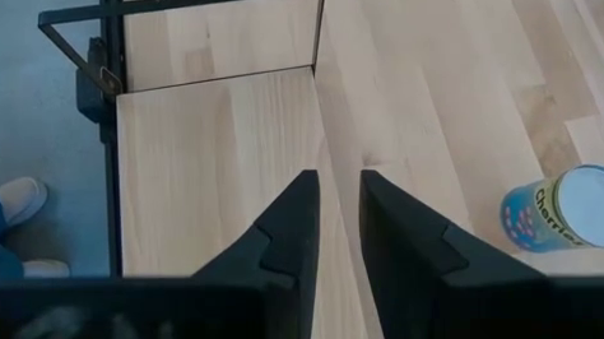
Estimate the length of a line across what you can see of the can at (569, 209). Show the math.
True size ≈ 6.4 cm
Edge pixels: (567, 171), (572, 247)
Size in pixels = √((572 − 567)² + (247 − 171)²) = 76 px
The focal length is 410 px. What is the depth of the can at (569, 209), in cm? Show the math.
Depth = focal length × true size / size in pixels = 410 × 6.4 / 76 = 34.5 cm
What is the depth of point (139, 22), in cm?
49.1
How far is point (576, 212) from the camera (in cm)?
33.2
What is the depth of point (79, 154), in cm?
124.5
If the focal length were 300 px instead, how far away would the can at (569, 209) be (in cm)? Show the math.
Depth = focal length × true size / size in pixels = 300 × 6.4 / 76 = 25.3 cm
